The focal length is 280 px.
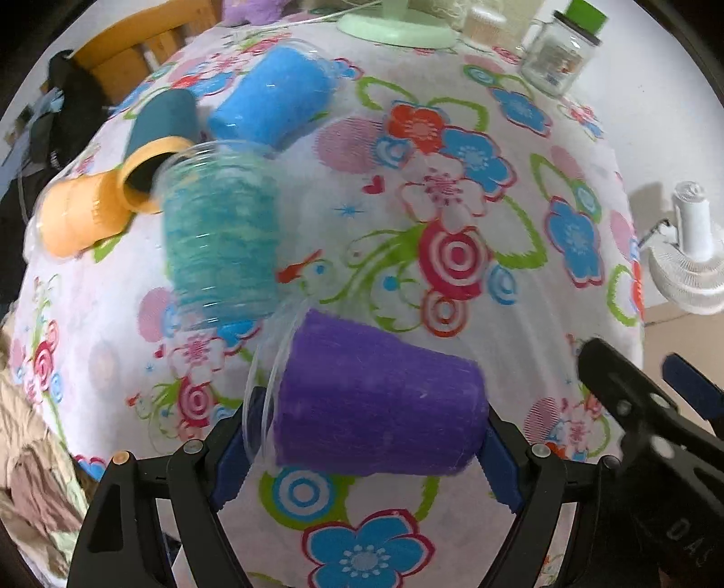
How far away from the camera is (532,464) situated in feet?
0.20

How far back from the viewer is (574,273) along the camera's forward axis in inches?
6.91

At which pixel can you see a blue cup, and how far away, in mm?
(276, 97), 129 mm

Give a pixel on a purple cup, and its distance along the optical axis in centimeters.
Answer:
[378,400], 7.8 centimeters

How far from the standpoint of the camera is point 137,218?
0.16 meters

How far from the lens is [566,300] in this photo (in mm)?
170

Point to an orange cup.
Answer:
[82,217]

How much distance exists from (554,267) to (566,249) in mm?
27

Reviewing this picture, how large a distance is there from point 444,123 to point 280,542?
1.121 ft

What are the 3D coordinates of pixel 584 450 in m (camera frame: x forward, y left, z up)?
(0.150, -0.177, -0.109)

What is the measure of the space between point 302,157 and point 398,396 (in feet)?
0.58

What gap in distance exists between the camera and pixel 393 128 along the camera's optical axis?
18.7 cm

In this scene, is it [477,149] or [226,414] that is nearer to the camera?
[226,414]

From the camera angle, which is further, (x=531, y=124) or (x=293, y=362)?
(x=531, y=124)

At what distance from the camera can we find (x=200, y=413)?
140 millimetres

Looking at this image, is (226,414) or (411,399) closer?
(411,399)

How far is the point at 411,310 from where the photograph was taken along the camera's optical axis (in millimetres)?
160

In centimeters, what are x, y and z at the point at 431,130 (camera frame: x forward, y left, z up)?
(19.0, -5.6, 15.4)

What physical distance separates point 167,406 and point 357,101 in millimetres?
280

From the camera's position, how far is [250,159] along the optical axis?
0.310ft

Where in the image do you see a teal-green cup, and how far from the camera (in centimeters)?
(222, 244), 9.5 centimeters
